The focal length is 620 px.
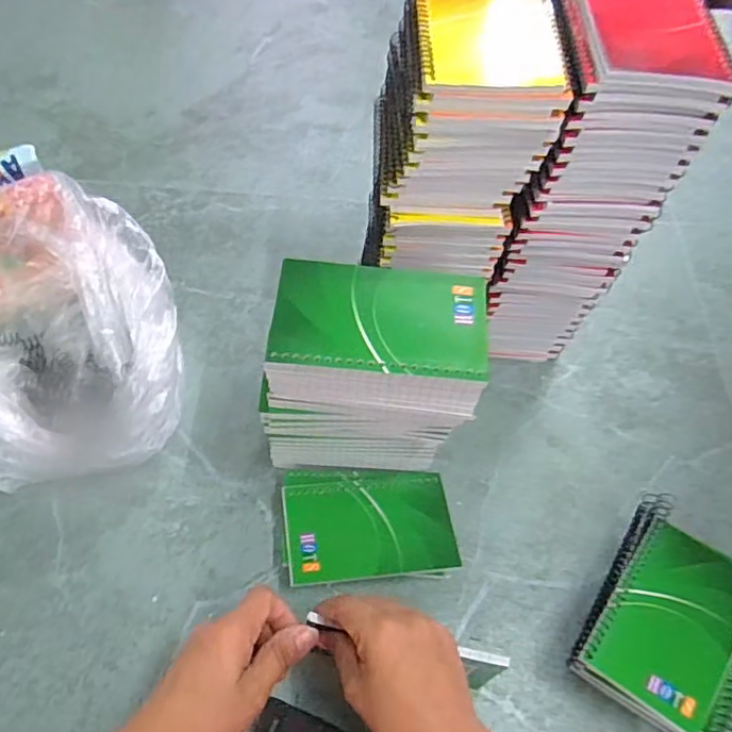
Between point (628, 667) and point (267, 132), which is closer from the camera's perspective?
point (628, 667)

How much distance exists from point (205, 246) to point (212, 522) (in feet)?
1.096

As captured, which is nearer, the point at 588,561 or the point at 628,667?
the point at 628,667

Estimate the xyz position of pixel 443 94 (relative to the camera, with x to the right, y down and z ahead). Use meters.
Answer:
(0.042, -0.159, 0.393)

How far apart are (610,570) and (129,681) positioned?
38.3cm

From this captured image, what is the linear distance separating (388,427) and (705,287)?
45.8 cm

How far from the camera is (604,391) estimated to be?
617mm

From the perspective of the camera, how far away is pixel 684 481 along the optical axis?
56.5 centimetres

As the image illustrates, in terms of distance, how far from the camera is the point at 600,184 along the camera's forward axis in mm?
466

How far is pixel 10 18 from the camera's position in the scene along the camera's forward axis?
96.7 centimetres

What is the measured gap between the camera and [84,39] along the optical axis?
0.946m

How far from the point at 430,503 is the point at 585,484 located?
151 mm

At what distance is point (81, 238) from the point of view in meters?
0.556

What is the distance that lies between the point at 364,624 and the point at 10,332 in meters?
0.473

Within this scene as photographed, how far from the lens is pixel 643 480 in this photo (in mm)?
558

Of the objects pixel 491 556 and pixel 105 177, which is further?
pixel 105 177

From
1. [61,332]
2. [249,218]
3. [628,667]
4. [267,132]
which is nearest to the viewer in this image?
[628,667]

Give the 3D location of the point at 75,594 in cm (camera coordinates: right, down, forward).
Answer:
(-23.3, 18.3, 45.3)

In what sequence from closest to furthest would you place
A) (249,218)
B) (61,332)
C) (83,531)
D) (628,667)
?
(628,667), (83,531), (61,332), (249,218)

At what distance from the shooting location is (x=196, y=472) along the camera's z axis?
1.717 ft

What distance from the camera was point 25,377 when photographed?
0.547m

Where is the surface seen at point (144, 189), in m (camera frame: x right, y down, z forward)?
(-0.273, -0.208, 0.744)

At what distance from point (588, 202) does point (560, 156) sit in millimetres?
50
